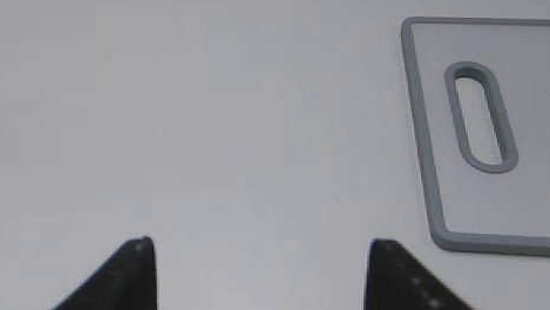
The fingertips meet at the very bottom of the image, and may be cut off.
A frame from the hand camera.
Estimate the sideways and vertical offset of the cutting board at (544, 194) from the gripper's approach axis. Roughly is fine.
Move 19 centimeters right and 10 centimeters down.
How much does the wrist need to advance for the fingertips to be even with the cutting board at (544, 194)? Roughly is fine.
24 centimeters forward.
